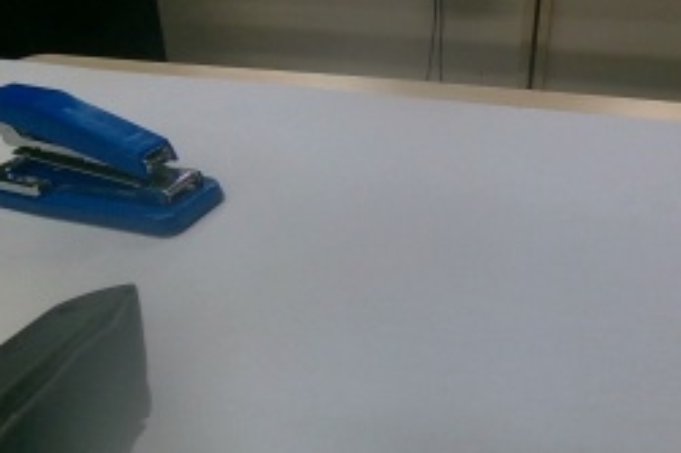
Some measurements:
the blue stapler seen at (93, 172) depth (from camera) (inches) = 12.0
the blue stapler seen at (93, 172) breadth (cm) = 5.8
